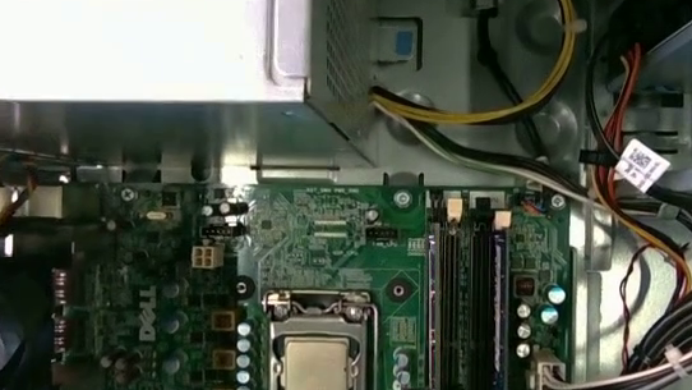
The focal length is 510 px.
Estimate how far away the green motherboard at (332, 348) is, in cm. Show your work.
Physical size ≈ 23.0 cm
Edges: (84, 348), (568, 348)
Size in pixels = 568 - 84 = 484 px
Depth = focal length * physical size / size in pixels = 510 * 23.0 / 484 = 24.2 cm
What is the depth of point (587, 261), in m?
0.24
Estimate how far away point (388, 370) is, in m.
0.24
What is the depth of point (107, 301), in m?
0.24
